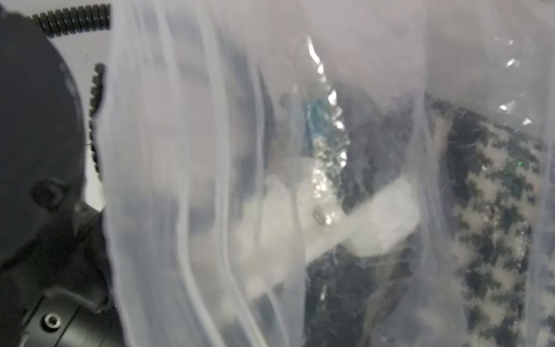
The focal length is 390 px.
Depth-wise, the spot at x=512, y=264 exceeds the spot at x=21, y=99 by 6.8 inches.
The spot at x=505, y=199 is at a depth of 9.9 inches.
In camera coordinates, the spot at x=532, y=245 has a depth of 9.7 inches.
